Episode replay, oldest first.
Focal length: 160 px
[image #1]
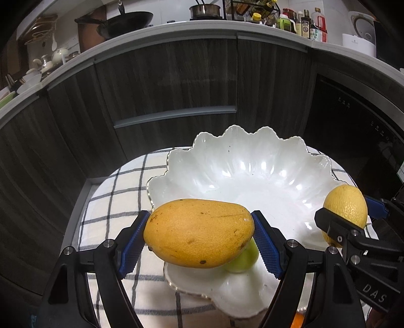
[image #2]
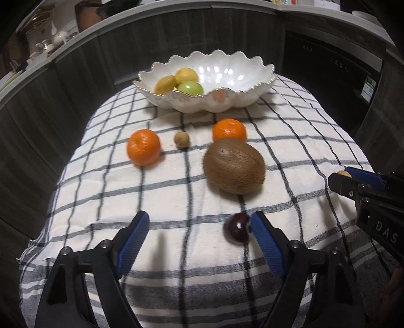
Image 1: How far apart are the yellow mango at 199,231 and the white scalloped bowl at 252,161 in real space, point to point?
~21.9 centimetres.
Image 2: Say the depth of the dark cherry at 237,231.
~12.0 centimetres.
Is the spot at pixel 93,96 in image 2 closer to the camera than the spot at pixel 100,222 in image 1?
Nope.
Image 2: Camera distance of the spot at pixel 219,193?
~16.6 centimetres.
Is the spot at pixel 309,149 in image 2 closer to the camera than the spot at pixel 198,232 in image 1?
Nope.
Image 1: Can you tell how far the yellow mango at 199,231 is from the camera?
~8.4 centimetres.
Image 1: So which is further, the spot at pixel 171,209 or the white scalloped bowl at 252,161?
The white scalloped bowl at 252,161.
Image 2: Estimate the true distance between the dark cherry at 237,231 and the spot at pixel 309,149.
~17.5 centimetres.
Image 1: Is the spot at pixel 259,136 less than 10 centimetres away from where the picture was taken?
Nope.
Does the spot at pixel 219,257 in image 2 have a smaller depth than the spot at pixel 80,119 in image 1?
Yep.
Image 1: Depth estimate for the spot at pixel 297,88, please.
~56.5 centimetres.
